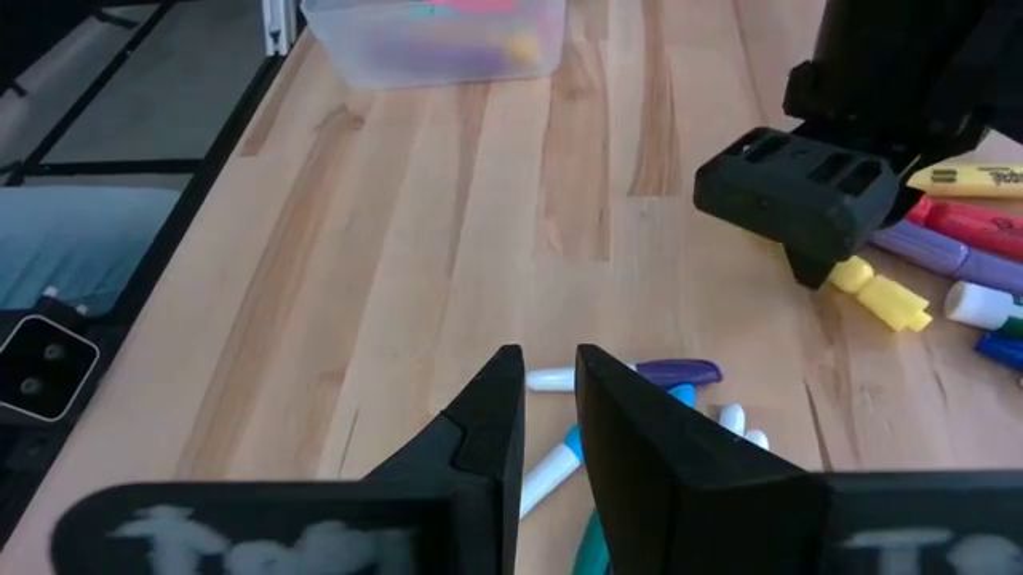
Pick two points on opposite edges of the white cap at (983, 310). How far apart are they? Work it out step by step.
Real size: about 1.8 cm
Edge pixels: (979, 326), (989, 287)
Apparent size = sqrt((989 - 979)^2 + (326 - 287)^2) = 40 px
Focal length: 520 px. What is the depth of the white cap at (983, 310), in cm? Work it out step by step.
Distance = focal length * real size / apparent size = 520 * 1.8 / 40 = 23.4 cm
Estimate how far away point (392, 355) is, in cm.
27.0
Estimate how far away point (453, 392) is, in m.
0.254
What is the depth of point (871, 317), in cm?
24.9
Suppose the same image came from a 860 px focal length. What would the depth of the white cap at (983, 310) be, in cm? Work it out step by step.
Distance = focal length * real size / apparent size = 860 * 1.8 / 40 = 38.7 cm
